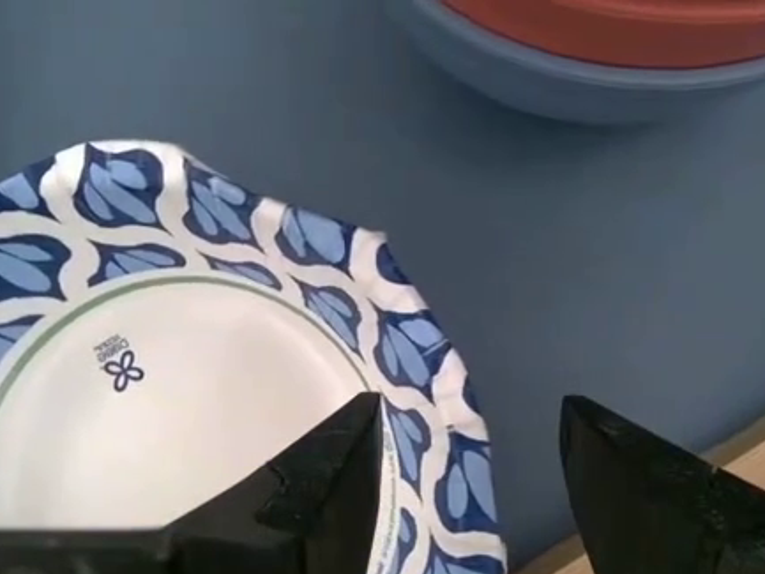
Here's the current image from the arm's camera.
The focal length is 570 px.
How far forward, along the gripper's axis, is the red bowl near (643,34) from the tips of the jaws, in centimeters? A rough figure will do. Roughly 2 cm
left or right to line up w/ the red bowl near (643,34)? Right
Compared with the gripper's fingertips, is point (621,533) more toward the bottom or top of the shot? Bottom
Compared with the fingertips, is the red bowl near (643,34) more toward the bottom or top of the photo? Top
